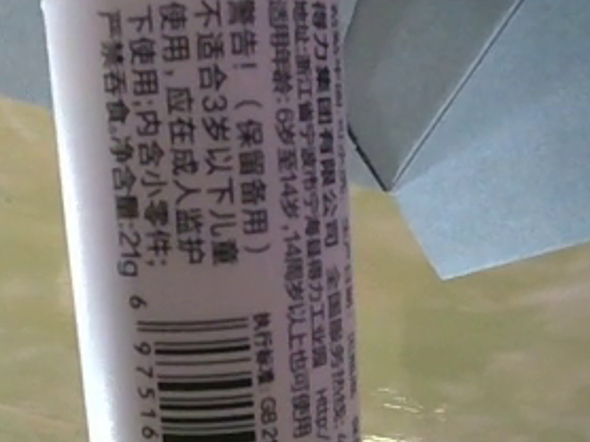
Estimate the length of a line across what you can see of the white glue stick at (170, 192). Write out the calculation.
Actual size ~ 2.4 cm
Opposite edges: (64, 197), (344, 184)
Size in the image = sqrt((344 - 64)**2 + (197 - 184)**2) = 280 px
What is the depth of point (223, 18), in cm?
6.4
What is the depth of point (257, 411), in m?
0.07
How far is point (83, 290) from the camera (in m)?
0.07
